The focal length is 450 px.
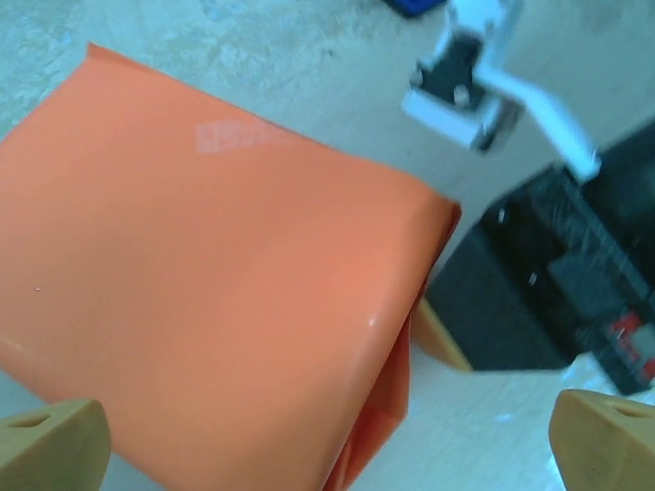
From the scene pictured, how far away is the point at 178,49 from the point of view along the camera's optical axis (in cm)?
33.7

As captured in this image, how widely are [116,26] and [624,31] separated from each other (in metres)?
0.391

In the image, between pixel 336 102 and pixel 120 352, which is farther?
pixel 336 102

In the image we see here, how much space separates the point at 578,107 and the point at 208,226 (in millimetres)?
265

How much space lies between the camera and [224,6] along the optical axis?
35.8 centimetres

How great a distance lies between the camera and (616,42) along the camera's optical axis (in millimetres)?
329

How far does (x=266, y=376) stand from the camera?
15.4 centimetres

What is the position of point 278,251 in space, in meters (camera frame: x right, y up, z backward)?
(-0.019, -0.002, -0.173)

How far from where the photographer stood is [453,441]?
213mm

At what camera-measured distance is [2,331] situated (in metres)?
0.164

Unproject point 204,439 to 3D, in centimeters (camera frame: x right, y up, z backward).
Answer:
(-4.1, -6.5, -14.6)

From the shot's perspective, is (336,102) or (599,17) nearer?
(336,102)

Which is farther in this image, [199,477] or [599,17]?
[599,17]

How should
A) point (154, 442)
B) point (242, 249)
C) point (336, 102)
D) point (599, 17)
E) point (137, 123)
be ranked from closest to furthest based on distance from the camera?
point (154, 442)
point (242, 249)
point (137, 123)
point (336, 102)
point (599, 17)

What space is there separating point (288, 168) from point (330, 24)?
20.9 centimetres

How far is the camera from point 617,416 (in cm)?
7.7

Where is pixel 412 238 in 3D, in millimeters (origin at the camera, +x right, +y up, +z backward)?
(33, 3, -173)

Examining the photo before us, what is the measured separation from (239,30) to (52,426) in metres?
0.335

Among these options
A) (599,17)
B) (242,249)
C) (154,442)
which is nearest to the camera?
(154,442)

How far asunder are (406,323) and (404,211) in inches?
1.73

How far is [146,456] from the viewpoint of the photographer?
5.69 inches

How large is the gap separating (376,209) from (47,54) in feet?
1.035

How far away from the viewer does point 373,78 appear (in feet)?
1.047
